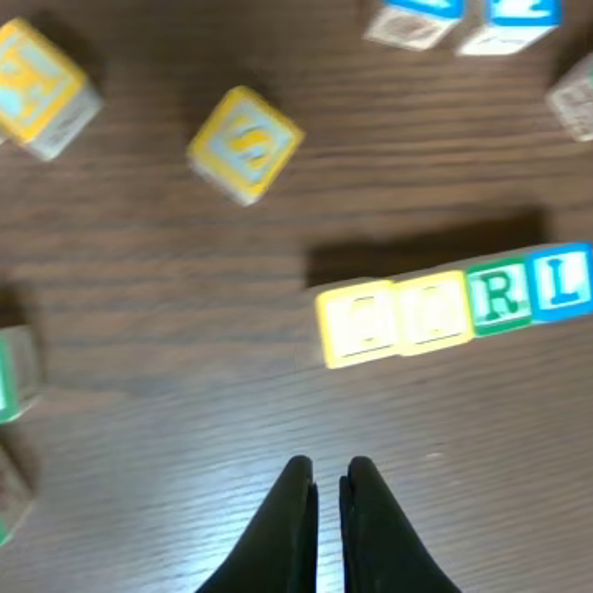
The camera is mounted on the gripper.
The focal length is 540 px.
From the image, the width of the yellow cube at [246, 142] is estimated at 3.1 cm.
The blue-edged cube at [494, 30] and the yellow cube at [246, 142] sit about 11.3 cm from each other.
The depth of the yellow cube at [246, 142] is 19.4 cm.
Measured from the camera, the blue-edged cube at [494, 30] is 21.6 cm away.
